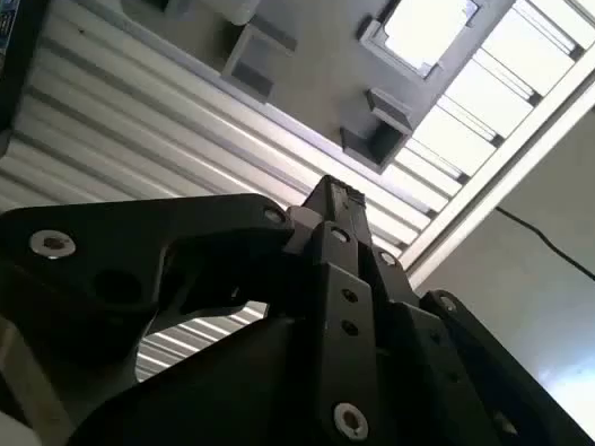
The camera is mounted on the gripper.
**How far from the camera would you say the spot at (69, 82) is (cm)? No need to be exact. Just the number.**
33

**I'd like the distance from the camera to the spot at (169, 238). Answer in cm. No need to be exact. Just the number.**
9

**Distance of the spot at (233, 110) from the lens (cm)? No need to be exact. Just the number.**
34

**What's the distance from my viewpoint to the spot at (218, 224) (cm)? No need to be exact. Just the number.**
10

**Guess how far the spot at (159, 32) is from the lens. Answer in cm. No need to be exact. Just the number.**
30

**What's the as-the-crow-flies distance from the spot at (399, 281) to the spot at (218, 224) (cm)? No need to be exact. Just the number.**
5

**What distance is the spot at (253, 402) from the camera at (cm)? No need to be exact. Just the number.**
7

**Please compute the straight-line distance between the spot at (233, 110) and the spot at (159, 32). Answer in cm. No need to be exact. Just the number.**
7

